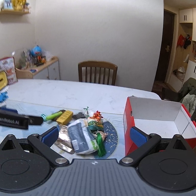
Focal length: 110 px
Give me the range from the camera to the empty red box at (156,120). Use metres. Number only.
0.472
Is the green tassel at (101,143) more than 0.2 metres from where the picture was taken? (Y/N)
Y
Depth to the spot at pixel (116,45), please. Use metres. Number only.
1.211
How far back from the packet at (80,135) is the jacket-draped chair at (190,95) along the optical axis, in metres? Number only.
0.687
